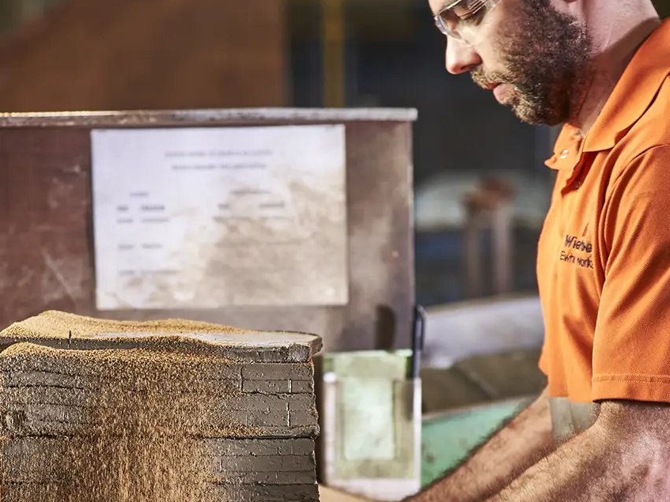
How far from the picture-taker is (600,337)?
1.70 meters

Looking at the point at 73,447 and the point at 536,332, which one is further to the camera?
the point at 536,332

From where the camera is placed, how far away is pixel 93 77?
649 cm

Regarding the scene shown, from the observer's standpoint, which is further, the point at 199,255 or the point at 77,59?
the point at 77,59

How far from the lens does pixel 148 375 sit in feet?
5.76

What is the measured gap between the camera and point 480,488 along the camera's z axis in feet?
7.09

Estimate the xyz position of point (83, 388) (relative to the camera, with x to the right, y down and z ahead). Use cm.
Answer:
(-36, 19, 177)

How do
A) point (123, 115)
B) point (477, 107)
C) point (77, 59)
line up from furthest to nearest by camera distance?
point (477, 107) → point (77, 59) → point (123, 115)

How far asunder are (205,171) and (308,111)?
0.23 m

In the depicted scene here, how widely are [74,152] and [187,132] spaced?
8.5 inches

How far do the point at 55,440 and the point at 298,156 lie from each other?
852mm

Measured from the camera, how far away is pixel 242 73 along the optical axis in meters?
6.40

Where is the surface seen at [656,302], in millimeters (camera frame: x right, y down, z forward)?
(409, 67, 1636)

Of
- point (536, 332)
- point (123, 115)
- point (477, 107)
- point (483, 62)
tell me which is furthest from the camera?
point (477, 107)

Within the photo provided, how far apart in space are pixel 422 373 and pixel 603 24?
2.05 meters

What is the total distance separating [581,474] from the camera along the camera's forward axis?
65.8 inches

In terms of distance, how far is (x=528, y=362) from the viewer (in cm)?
401

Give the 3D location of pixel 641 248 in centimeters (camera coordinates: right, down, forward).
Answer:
(39, 0, 166)

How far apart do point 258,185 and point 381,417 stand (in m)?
0.55

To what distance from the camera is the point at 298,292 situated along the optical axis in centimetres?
245

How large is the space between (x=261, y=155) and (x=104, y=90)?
14.0 ft

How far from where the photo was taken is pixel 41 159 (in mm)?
2379

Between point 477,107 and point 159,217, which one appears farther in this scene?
point 477,107
